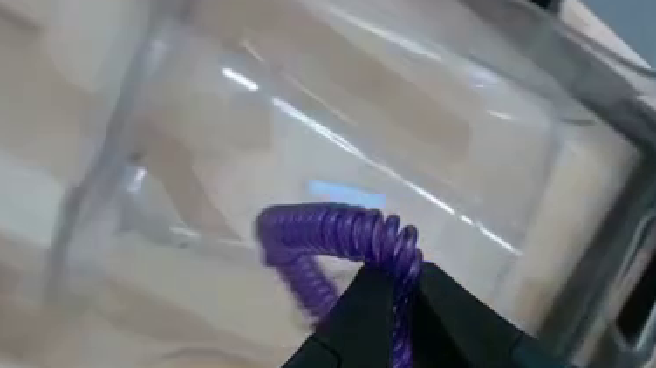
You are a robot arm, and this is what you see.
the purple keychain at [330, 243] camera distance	11.3 cm
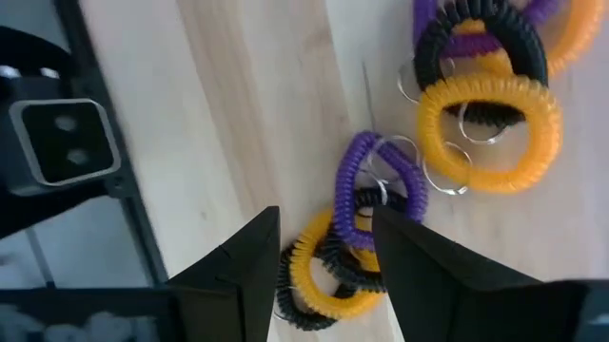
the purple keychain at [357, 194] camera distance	14.9 cm
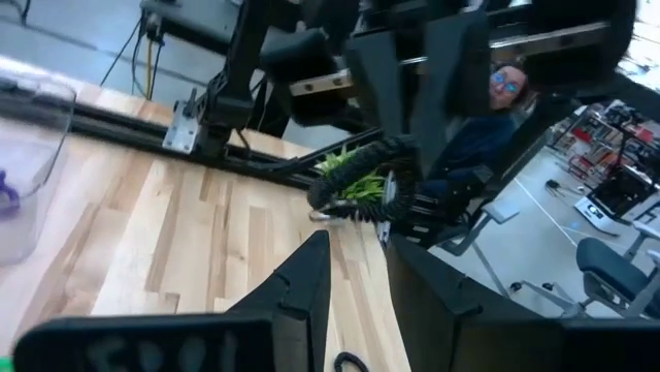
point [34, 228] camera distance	41.2 cm
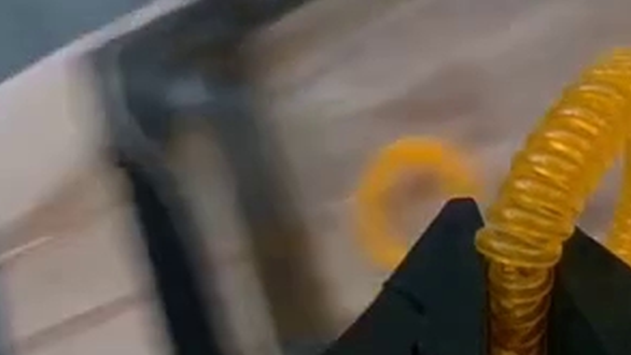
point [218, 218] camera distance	33.8 cm
